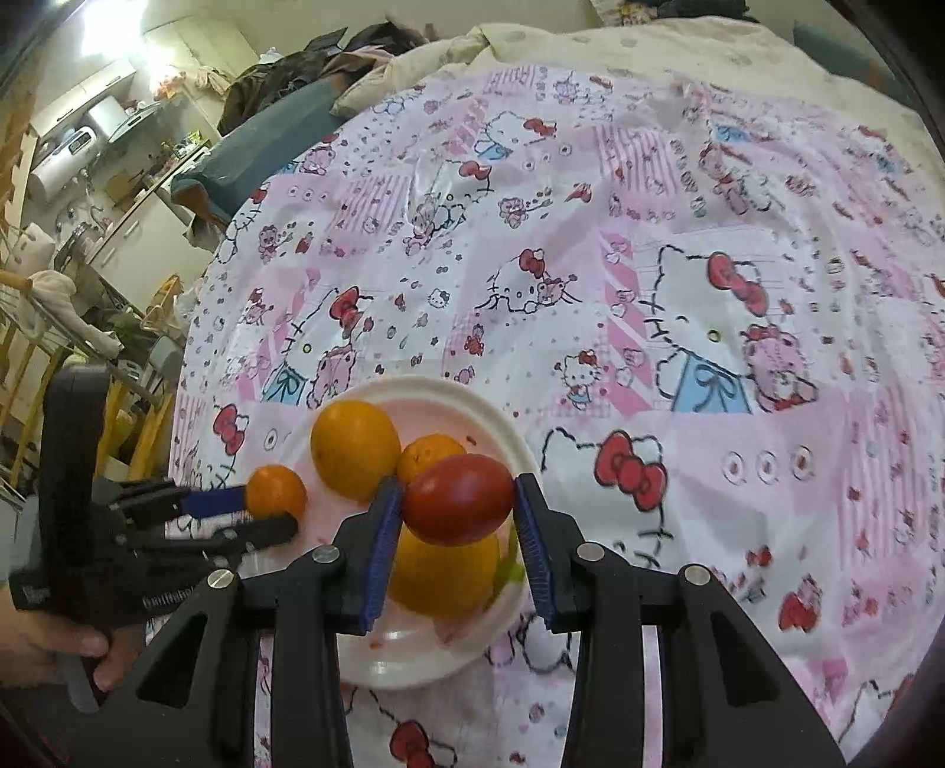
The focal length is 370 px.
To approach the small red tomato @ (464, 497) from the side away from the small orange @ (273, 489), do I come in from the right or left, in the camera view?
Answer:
right
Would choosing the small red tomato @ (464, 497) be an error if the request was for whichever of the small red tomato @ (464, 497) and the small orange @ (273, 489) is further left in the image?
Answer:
yes
